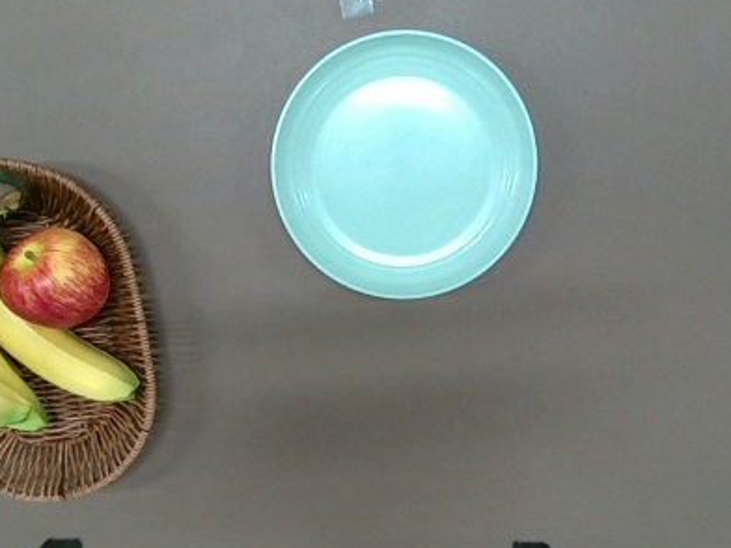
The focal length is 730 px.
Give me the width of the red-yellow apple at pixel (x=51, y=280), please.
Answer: 7.5 cm or so.
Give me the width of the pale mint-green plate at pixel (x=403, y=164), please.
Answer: 19.7 cm or so.
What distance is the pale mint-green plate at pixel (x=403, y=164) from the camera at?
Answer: Close to 55.2 cm.
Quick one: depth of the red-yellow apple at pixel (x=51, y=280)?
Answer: Maybe 51.3 cm.
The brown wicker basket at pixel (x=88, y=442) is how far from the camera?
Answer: 60.1 cm or so.
